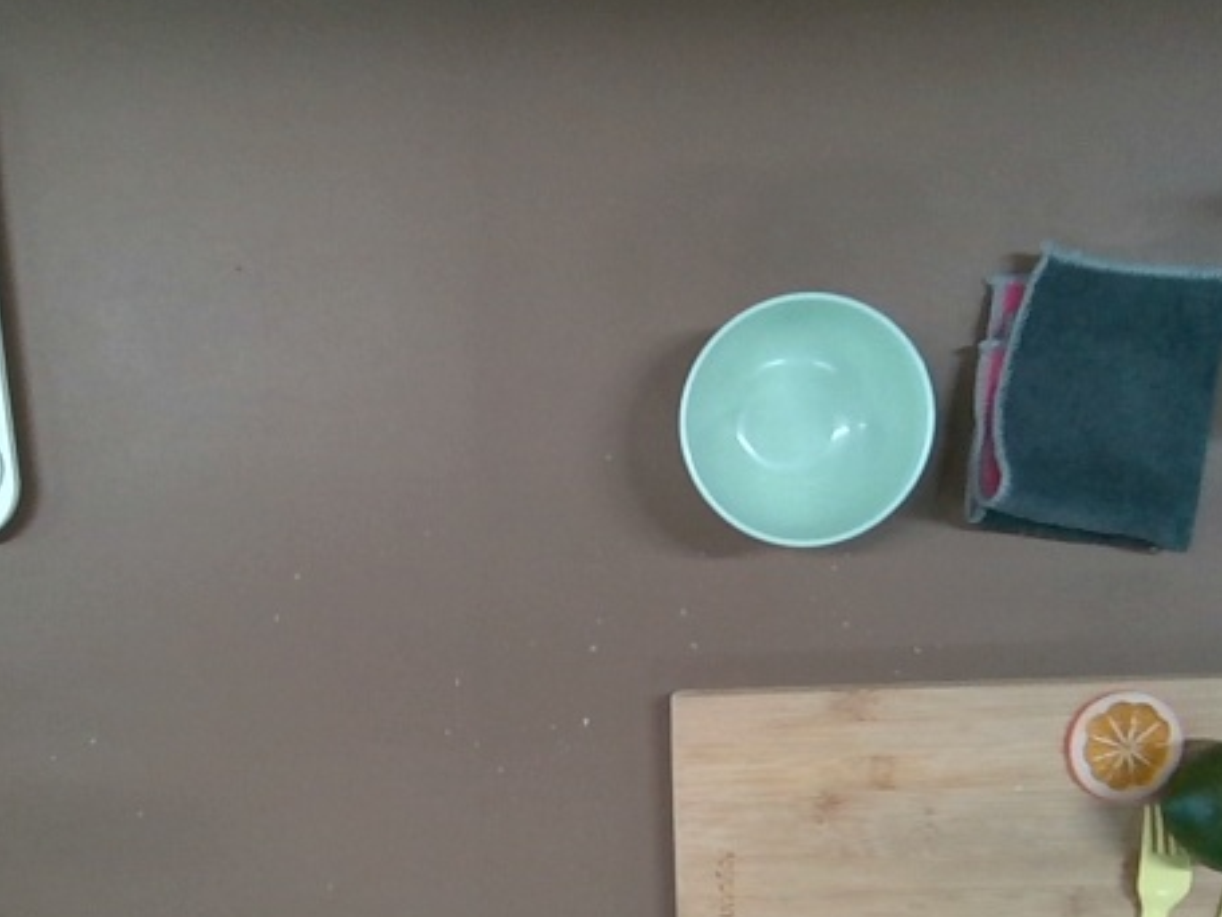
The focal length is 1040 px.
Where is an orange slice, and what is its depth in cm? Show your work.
Location: (1126, 736)
Edges: (1067, 746), (1180, 746)
Size in pixels = 1180 - 1067 = 113 px
Actual size: about 5.7 cm
Distance = focal length * actual size / size in pixels = 1040 * 5.7 / 113 = 52.5 cm
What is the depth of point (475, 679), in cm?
58.0
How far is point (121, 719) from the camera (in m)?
0.601
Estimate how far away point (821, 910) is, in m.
0.563
